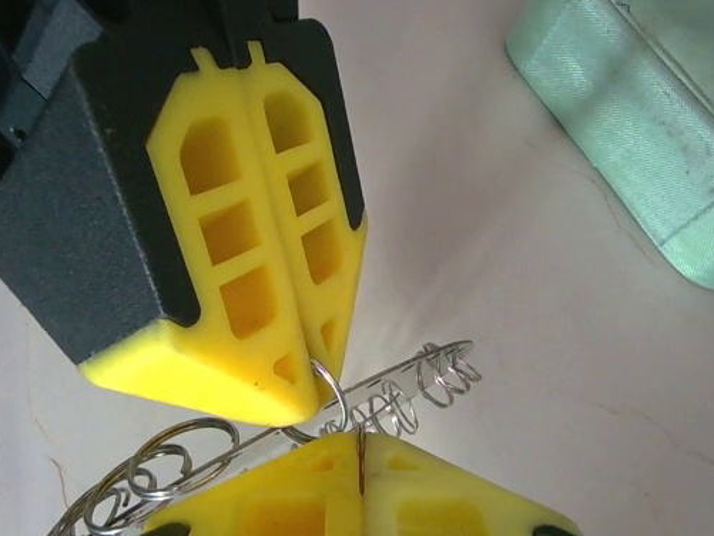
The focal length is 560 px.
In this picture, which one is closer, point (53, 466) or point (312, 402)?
point (312, 402)

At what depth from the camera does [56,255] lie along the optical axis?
0.272ft

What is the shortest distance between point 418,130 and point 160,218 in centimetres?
31.9

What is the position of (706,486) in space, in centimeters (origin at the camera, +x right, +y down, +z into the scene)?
(18.8, 11.8, 30.2)

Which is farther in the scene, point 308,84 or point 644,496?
point 644,496

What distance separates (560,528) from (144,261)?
0.060 meters

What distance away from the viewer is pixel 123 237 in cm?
7.2

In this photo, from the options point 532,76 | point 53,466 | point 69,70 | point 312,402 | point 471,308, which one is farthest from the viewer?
point 532,76

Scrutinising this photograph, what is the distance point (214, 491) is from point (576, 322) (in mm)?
299

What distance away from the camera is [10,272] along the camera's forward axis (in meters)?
0.094

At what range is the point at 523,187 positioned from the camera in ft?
1.213

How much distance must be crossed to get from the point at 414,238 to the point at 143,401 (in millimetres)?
174

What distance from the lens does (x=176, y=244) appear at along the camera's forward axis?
76mm

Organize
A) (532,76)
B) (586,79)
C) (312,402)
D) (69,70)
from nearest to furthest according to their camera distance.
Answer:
(69,70) → (312,402) → (586,79) → (532,76)

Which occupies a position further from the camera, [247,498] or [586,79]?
[586,79]

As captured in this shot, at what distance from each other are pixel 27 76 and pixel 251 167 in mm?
35

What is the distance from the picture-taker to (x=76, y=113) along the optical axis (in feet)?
0.226

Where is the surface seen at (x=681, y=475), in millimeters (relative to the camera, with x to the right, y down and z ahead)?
(175, 112, 302)

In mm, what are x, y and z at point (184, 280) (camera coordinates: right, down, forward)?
(-24, 2, 77)

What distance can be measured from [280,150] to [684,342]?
32.4cm

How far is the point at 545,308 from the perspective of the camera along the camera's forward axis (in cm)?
33.2

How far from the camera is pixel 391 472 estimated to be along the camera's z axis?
7.7 cm

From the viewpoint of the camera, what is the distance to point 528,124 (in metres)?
0.395
